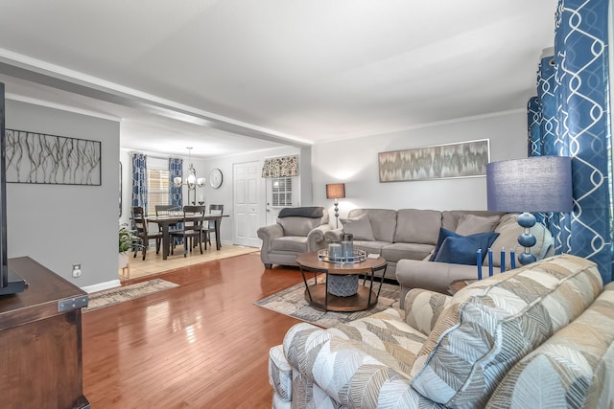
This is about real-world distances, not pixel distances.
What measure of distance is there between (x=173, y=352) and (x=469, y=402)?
2.14 m

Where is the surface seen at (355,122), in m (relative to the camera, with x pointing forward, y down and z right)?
(4.46, -1.26, 0.74)

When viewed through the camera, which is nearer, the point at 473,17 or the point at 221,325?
the point at 473,17

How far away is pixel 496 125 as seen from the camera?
4066 millimetres

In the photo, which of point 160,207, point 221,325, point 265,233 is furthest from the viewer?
point 160,207

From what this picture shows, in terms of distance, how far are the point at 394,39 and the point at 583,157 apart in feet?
4.74

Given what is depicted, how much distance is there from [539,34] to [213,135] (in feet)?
15.1

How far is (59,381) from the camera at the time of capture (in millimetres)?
1068

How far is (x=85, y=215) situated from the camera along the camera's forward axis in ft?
11.9

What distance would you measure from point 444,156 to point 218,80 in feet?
11.1

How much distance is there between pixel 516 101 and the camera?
358 centimetres

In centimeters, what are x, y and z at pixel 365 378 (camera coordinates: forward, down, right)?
(87, 52, 17)

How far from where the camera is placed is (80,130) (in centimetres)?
358

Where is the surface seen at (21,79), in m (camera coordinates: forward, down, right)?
(2.47, -1.07, -2.42)

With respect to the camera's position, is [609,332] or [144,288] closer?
[609,332]

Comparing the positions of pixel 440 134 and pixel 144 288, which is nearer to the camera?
pixel 144 288

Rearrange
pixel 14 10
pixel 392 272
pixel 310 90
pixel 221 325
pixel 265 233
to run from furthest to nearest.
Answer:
pixel 265 233
pixel 392 272
pixel 310 90
pixel 221 325
pixel 14 10

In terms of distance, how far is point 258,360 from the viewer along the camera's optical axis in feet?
6.76

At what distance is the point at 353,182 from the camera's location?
211 inches

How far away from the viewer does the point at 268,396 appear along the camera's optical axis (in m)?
1.70

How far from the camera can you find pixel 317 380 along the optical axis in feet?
3.20

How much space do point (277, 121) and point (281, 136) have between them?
0.79 meters

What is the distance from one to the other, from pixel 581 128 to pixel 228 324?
2807mm
